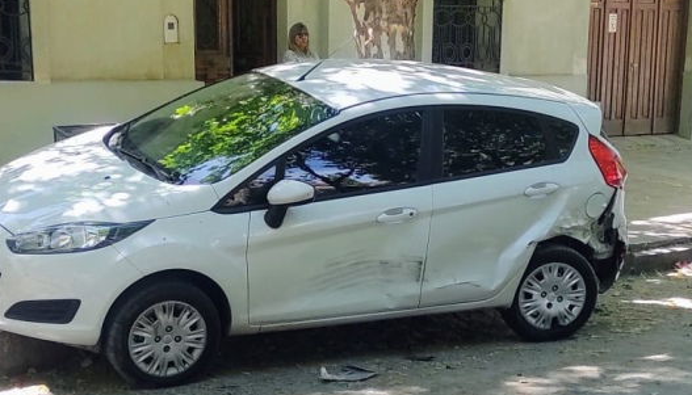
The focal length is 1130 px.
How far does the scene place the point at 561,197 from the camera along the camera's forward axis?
24.0 ft

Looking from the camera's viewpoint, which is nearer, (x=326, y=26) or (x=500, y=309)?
(x=500, y=309)

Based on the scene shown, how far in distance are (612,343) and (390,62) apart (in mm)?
2393

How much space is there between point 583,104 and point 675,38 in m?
11.3

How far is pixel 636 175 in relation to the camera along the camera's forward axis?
47.5ft

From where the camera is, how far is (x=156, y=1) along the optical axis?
1228 centimetres

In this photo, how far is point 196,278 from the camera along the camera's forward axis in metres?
6.21

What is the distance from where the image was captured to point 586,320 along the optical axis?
7.66 meters

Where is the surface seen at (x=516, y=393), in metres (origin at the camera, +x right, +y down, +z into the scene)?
(0.96, 1.10, 6.33)

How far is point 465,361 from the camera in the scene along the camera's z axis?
705cm

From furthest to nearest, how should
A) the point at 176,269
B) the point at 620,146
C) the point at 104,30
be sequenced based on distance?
the point at 620,146 → the point at 104,30 → the point at 176,269

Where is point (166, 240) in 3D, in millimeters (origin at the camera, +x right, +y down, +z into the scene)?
(-964, 232, 6039)

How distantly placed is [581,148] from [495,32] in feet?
27.6

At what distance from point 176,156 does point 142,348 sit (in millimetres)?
1236

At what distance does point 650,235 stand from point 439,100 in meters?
4.24

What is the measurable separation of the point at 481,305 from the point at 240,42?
25.9 feet

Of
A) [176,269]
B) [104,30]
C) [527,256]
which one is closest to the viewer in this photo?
[176,269]

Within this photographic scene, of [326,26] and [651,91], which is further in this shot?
[651,91]

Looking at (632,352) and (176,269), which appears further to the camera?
(632,352)

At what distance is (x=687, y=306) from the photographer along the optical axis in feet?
28.5

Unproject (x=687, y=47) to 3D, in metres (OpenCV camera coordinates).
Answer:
(5.37, -2.35, 18.16)

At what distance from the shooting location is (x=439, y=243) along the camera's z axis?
691 centimetres

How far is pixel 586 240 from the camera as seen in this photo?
24.4 feet
